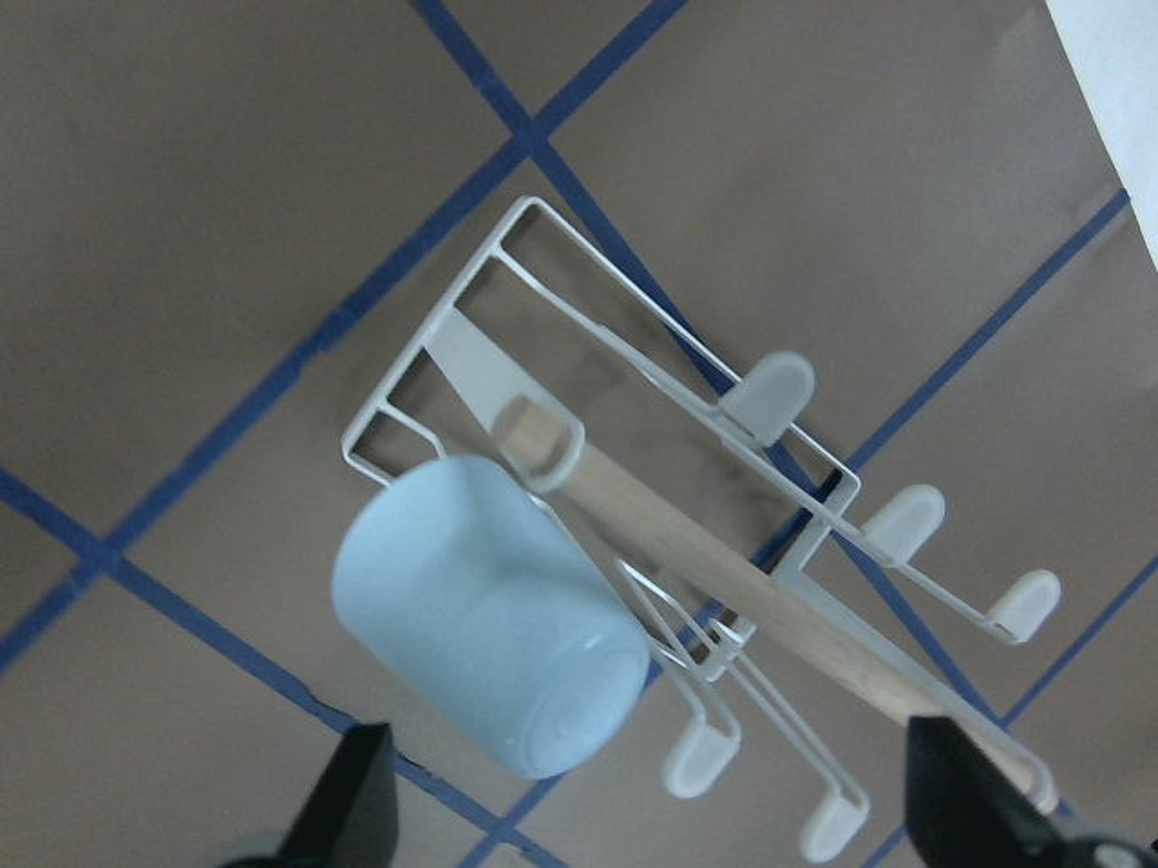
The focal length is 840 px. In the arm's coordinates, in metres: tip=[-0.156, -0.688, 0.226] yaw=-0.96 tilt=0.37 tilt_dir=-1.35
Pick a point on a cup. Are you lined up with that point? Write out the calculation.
Cup: at (464, 588)
Where the gripper would land: (543, 597)
Gap right in the image ~ -0.019 m
Gap up in the image ~ 0.001 m
Image right, in the arm's axes = (cos(yaw), sin(yaw)) = (cos(-0.96), sin(-0.96)) = (0.574, -0.819)
Image up, in the arm's axes = (-sin(yaw), cos(yaw)) = (0.819, 0.574)
Move = gap right * image right + gap up * image up = -0.019 * (0.574, -0.819) + 0.001 * (0.819, 0.574) = (-0.010, 0.016) m
Goal = tip + move = (-0.156, -0.688) + (-0.010, 0.016) = (-0.166, -0.672) m
Length of the move = sqrt((-0.010)**2 + 0.016**2) = 0.019 m
Lined up (within 0.02 m)? 0.019 < 0.02, so yes
